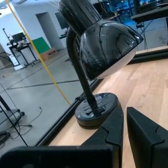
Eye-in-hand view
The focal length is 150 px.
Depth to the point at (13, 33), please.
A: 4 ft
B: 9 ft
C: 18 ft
C
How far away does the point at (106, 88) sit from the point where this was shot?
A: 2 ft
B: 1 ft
A
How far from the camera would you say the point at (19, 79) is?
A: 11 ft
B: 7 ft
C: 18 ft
C
